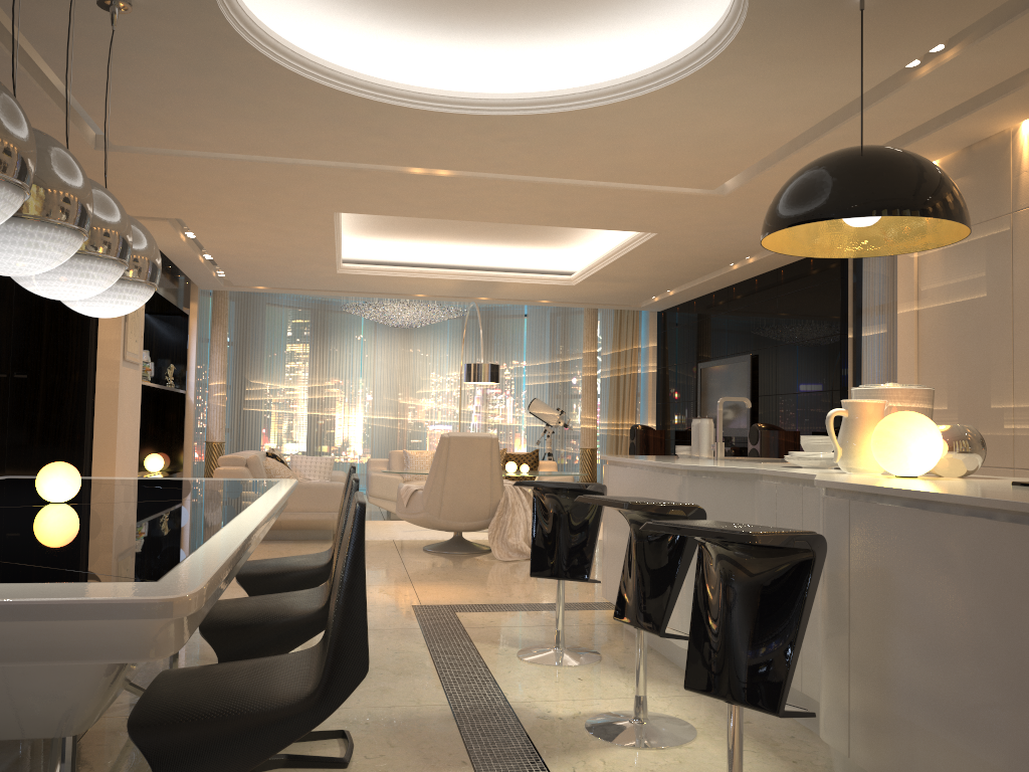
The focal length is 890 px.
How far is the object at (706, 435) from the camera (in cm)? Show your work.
Edges: (706, 417), (706, 457)
Actual span ~ 20.1 cm
Span in the image = 457 - 417 = 40 px
Distance = focal length * actual span / span in the image = 890 * 20.1 / 40 = 447.2 cm
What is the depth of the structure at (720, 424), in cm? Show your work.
Edges: (725, 396), (722, 459)
Actual span ~ 31.4 cm
Span in the image = sqrt((725 - 722)**2 + (459 - 396)**2) = 63 px
Distance = focal length * actual span / span in the image = 890 * 31.4 / 63 = 443.6 cm
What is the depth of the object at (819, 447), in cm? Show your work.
Edges: (801, 446), (832, 447)
Actual span ~ 12.3 cm
Span in the image = sqrt((832 - 801)**2 + (447 - 446)**2) = 31 px
Distance = focal length * actual span / span in the image = 890 * 12.3 / 31 = 353.1 cm
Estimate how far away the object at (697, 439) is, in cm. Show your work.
Edges: (697, 417), (694, 456)
Actual span ~ 20.1 cm
Span in the image = sqrt((697 - 694)**2 + (456 - 417)**2) = 39 px
Distance = focal length * actual span / span in the image = 890 * 20.1 / 39 = 458.7 cm
